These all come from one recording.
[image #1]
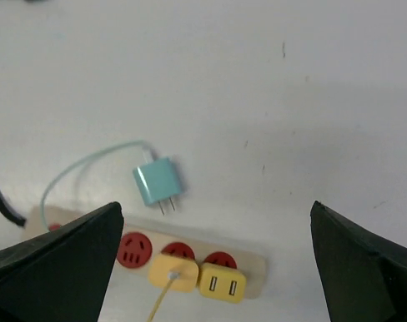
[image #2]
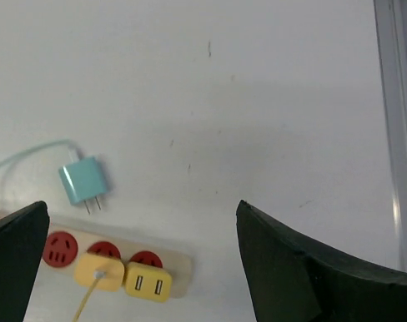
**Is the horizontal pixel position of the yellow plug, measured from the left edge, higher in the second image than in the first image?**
No.

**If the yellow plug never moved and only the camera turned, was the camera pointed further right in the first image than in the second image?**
No.

